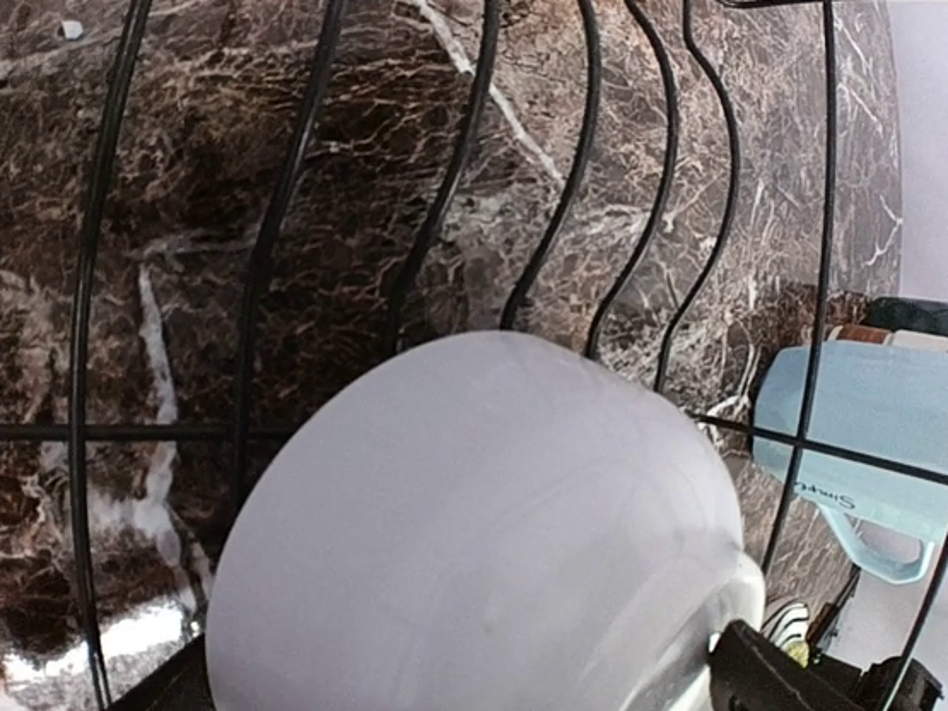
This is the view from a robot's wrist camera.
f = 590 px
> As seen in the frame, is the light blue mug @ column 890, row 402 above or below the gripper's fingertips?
above
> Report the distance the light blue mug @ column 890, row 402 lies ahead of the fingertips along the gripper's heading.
0.108 metres
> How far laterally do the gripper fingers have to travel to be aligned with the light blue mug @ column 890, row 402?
0.172 metres right
